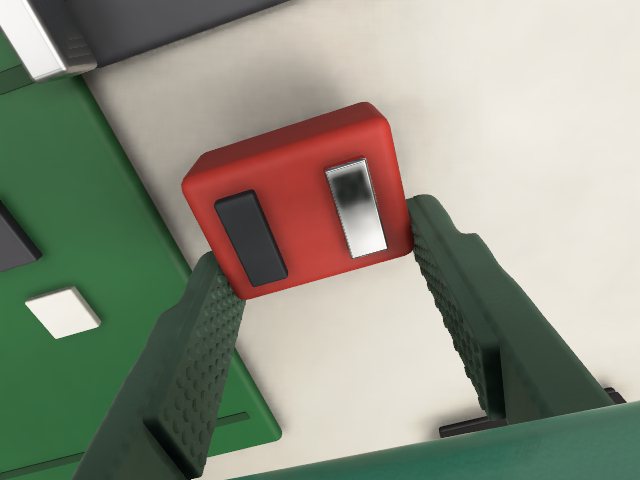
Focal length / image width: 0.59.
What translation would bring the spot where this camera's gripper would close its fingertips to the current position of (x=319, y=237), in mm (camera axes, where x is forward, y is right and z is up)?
(-29, 0, 1)

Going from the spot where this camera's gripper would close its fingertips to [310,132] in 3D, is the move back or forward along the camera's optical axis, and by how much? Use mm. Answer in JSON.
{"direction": "back", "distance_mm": 37}

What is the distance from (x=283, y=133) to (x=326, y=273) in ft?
0.15

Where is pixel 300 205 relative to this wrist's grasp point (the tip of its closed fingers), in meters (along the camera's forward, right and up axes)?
(-0.034, -0.006, 0.010)

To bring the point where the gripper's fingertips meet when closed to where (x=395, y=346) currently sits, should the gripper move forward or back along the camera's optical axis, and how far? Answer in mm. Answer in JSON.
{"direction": "forward", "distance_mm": 56}

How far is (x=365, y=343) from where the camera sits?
0.658 ft

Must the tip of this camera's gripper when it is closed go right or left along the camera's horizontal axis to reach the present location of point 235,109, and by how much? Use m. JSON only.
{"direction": "left", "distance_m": 0.031}

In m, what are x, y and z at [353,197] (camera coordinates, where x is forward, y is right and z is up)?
(0.108, 0.009, 0.012)

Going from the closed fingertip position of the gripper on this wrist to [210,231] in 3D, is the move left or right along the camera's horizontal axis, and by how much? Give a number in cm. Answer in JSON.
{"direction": "left", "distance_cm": 3.3}

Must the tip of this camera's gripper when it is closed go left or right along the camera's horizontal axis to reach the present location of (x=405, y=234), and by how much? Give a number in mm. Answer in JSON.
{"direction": "right", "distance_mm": 26}

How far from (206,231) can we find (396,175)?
5.8cm

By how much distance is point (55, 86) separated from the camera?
0.418 ft

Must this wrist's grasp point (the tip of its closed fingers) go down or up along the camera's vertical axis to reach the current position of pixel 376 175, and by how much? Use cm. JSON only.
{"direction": "up", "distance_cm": 1.8}

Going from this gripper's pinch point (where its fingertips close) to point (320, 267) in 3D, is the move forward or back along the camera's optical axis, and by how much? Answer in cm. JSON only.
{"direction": "back", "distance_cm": 2.3}

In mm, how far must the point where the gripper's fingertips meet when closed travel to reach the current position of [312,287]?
42

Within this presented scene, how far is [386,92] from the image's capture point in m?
0.14

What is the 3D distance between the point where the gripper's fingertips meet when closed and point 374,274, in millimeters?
45

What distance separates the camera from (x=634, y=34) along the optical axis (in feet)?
0.45

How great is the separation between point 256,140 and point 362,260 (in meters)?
0.05

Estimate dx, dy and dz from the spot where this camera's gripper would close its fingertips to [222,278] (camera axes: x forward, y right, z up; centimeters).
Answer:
(-2.0, -3.2, -1.2)
